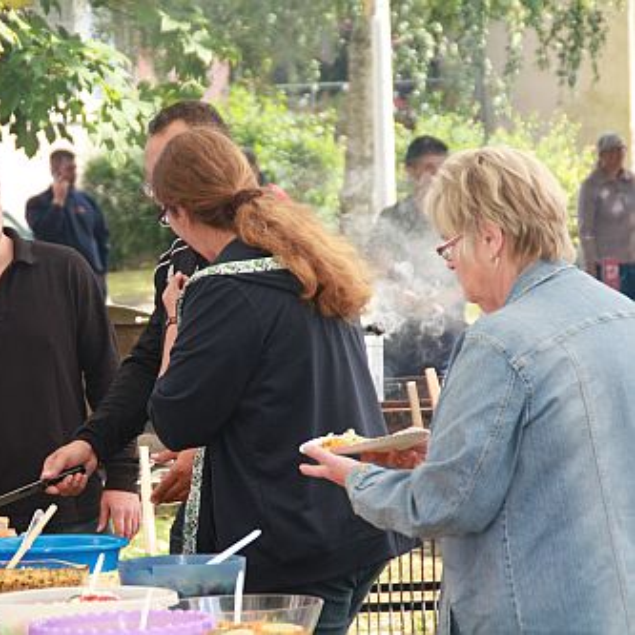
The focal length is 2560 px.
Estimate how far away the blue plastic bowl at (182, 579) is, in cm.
478.1
